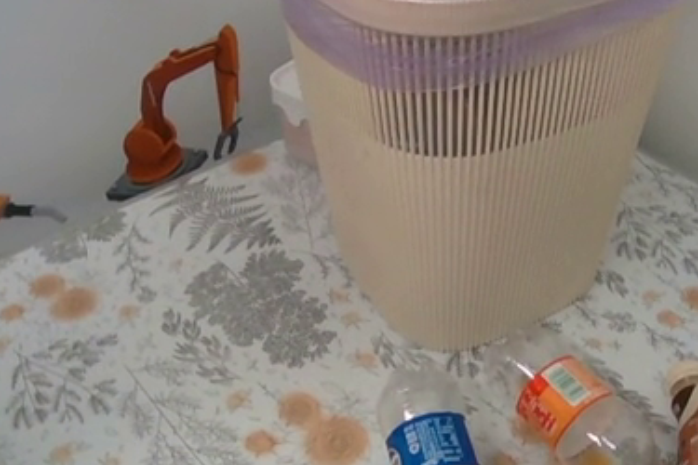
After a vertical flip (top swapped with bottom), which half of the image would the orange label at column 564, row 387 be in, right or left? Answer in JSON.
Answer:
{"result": "right"}
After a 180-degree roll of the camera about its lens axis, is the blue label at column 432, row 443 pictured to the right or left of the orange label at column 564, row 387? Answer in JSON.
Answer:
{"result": "right"}
